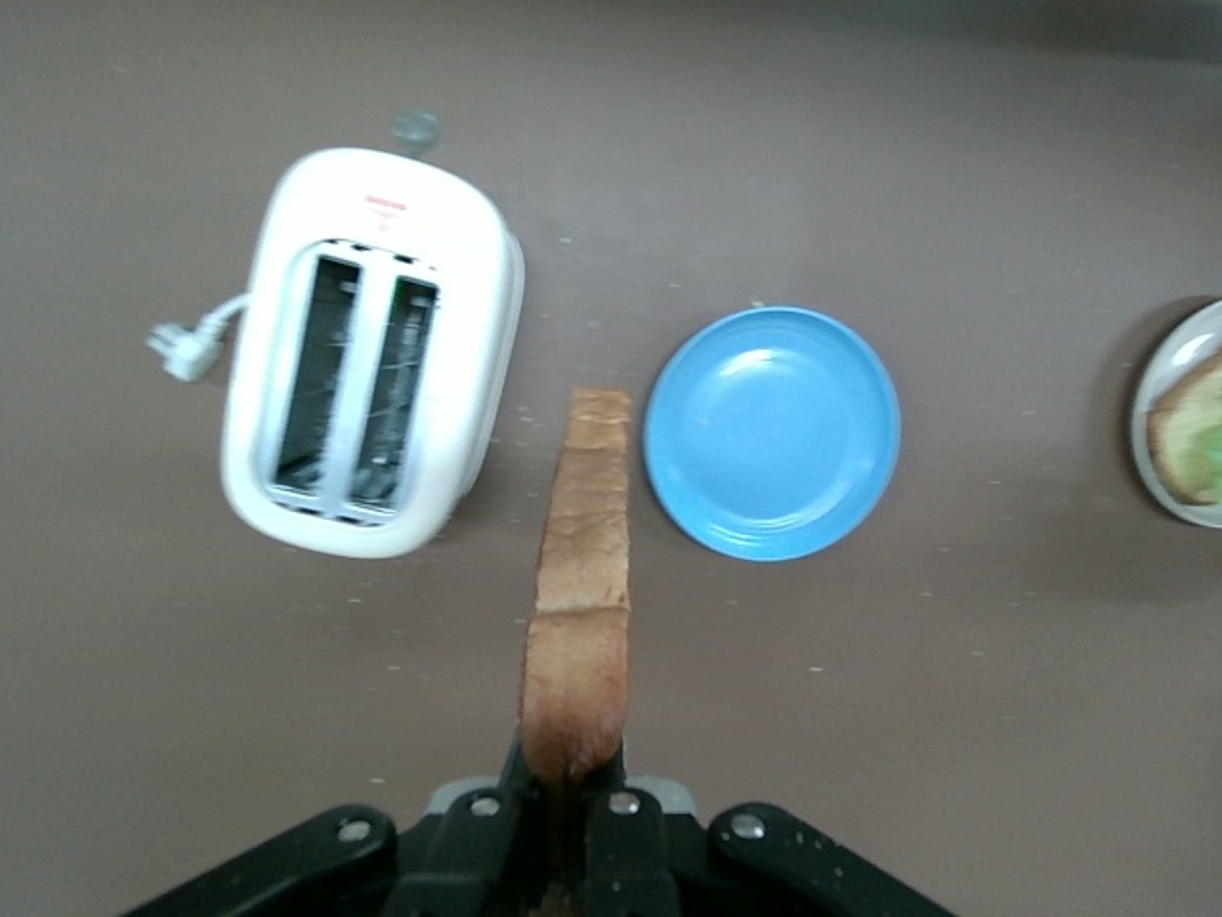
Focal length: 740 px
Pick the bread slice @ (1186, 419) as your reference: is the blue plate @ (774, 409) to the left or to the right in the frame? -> left
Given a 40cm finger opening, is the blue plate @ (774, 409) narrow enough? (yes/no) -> yes
